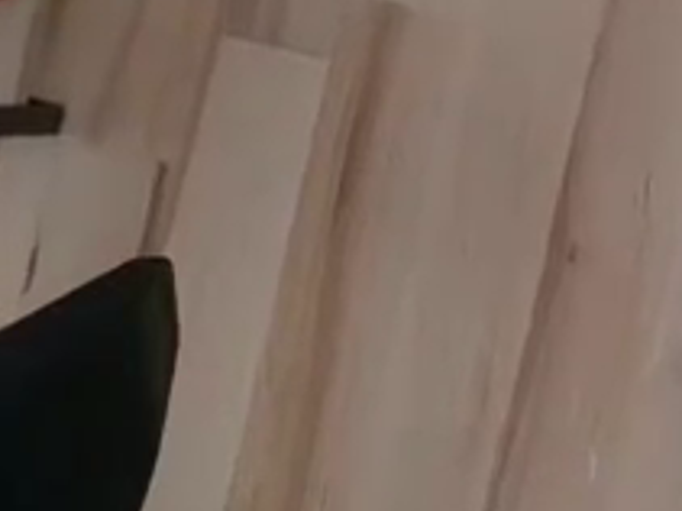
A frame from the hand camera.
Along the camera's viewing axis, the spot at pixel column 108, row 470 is 3.6 inches out.
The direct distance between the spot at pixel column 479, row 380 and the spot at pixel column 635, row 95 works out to 4.7 inches.
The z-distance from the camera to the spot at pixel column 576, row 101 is 14.6 inches.
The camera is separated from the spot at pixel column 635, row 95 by 14.6 inches.
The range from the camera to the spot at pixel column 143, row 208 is 15.5 inches.
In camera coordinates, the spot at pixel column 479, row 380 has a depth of 15.3 inches.
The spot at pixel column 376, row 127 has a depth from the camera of 15.0 inches.
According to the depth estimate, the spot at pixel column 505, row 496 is 15.4 inches from the camera.
